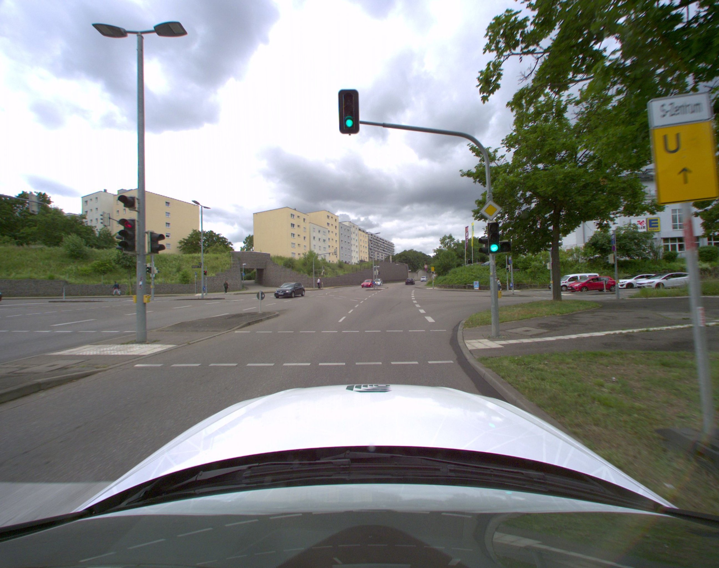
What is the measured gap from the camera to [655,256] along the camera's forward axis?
3352cm

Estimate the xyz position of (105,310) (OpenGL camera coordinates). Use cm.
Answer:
(-1427, -152, -1482)

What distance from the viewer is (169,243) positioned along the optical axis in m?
68.0

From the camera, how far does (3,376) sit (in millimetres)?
4276

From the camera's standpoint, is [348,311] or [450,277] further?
[450,277]

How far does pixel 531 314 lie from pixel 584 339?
379cm

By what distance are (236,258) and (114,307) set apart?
32.1 meters

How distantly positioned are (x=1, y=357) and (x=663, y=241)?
198 ft

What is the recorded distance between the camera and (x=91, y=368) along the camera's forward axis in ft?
15.8

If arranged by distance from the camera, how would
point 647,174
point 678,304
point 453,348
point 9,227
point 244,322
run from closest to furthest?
point 647,174 < point 453,348 < point 244,322 < point 678,304 < point 9,227

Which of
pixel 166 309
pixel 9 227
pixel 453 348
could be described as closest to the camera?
pixel 453 348

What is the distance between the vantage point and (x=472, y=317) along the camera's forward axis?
34.1ft

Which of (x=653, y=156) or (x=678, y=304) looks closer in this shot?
(x=653, y=156)

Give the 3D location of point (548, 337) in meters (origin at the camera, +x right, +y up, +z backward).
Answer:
(4.54, -1.34, -6.62)

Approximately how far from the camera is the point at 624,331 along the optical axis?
21.4 feet

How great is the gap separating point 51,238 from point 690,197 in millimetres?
71492

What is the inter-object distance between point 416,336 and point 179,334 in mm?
7093

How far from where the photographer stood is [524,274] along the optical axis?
114 ft

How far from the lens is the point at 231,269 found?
40.3 m

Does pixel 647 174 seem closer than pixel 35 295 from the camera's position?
Yes

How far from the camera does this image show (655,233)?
38.1 m

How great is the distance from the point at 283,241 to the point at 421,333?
2705 inches

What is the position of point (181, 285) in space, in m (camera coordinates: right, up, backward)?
(-24.21, -0.39, -35.52)
